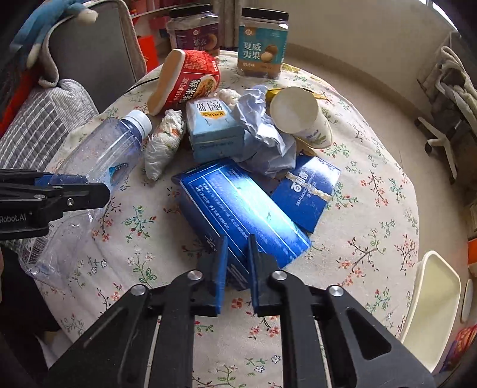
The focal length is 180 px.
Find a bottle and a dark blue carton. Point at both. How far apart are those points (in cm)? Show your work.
Bottle: at (110, 152), depth: about 11.4 cm
Dark blue carton: at (221, 200), depth: about 14.7 cm
Gap across the image: about 9.2 cm
Depth gap = 14.7 - 11.4 = 3.3 cm
Straight-line distance = sqrt(gap across the image^2 + depth gap^2) = sqrt(9.2^2 + 3.3^2) = 9.8 cm
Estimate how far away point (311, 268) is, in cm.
16.1
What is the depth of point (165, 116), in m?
0.198
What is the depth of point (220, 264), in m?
0.086
